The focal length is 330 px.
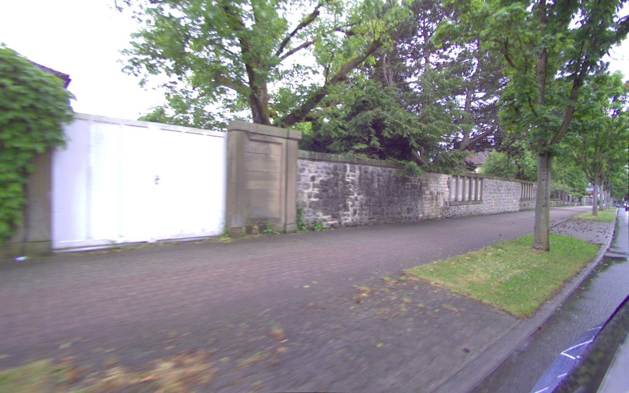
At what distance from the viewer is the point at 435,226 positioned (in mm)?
11116

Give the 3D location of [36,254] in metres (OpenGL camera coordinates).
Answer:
(-4.07, -0.89, -4.84)

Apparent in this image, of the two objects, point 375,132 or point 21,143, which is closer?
point 21,143

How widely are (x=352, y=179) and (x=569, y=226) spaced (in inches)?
453

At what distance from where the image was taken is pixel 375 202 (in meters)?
10.6

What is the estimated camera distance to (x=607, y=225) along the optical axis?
16.4m

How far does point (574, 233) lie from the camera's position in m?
12.4

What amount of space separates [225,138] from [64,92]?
2891 millimetres

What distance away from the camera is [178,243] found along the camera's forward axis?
244 inches

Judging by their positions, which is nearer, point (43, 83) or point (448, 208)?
point (43, 83)

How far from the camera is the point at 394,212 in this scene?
11.5 meters

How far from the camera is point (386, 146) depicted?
43.6ft

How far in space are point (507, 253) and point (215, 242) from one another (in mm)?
6465

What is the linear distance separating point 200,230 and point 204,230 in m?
0.08

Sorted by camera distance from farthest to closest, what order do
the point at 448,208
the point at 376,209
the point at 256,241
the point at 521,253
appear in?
the point at 448,208
the point at 376,209
the point at 521,253
the point at 256,241

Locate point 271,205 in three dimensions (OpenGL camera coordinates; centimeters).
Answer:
(-93, -29, -773)

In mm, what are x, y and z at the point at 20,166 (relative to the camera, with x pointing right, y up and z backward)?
(-4158, 356, -4665)

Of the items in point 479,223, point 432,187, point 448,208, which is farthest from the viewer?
point 448,208

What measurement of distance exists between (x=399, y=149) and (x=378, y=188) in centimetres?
418

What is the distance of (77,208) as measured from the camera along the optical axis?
17.9 feet

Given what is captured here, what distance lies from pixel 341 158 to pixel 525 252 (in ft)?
16.7

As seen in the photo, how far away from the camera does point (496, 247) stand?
780 cm

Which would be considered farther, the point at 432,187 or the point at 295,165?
the point at 432,187
